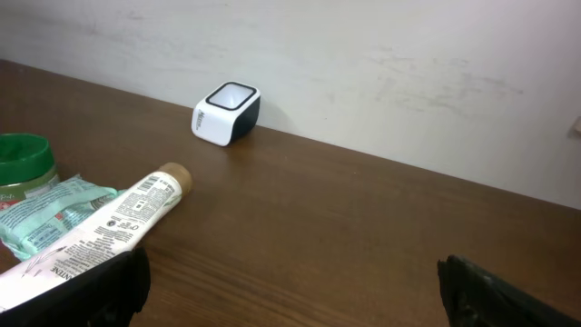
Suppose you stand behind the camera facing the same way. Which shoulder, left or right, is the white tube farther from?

right

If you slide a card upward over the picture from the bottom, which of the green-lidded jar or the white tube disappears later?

the green-lidded jar

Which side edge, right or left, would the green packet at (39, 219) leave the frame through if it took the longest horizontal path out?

right

